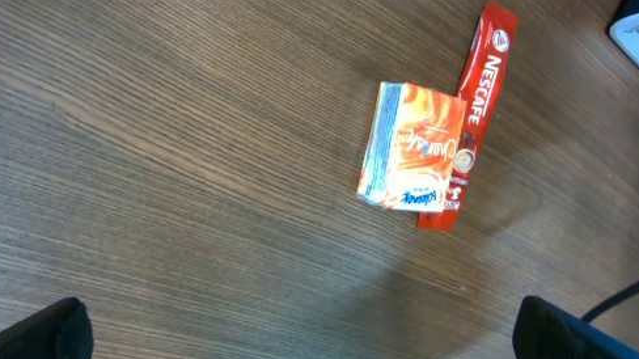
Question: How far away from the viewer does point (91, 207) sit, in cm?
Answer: approx. 21.4 centimetres

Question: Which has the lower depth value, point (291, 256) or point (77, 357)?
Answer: point (77, 357)

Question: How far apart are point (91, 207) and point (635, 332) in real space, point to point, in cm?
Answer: approx. 51.0 centimetres

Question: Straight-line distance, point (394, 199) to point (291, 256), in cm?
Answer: approx. 7.3 centimetres

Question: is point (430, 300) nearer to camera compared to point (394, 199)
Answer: nope

